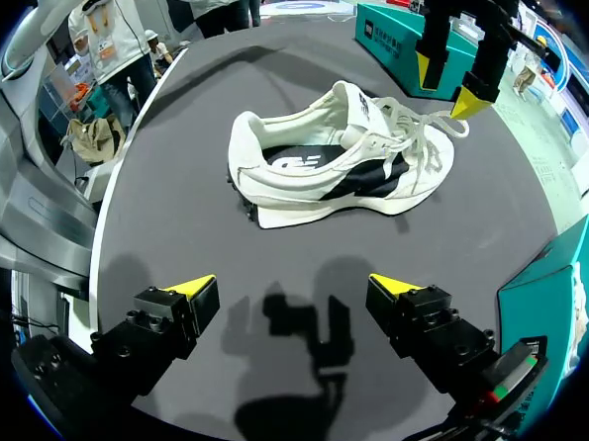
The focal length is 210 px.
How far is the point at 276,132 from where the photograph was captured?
205mm

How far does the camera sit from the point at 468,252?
0.210 metres

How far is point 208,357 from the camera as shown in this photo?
0.618 ft

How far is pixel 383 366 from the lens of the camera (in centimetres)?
17.4

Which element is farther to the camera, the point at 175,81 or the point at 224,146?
the point at 175,81

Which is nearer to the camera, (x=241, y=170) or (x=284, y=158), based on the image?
(x=241, y=170)

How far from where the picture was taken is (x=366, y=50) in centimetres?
42.6

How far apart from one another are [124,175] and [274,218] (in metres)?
0.325

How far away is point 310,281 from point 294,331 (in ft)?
0.191

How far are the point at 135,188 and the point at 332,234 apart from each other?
1.089 feet

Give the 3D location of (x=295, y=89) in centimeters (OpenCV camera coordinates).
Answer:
(0.2, -25.2, 34.9)

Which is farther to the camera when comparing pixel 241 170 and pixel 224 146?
pixel 224 146

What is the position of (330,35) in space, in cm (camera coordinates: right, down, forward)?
(12.2, -61.0, 48.6)

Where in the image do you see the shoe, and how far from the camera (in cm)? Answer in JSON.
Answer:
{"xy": [338, 159], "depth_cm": 17.0}

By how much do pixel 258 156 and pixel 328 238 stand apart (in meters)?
0.121

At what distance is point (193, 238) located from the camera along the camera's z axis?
0.246 m

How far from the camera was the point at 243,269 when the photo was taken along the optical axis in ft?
0.748

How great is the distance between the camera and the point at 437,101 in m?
0.329
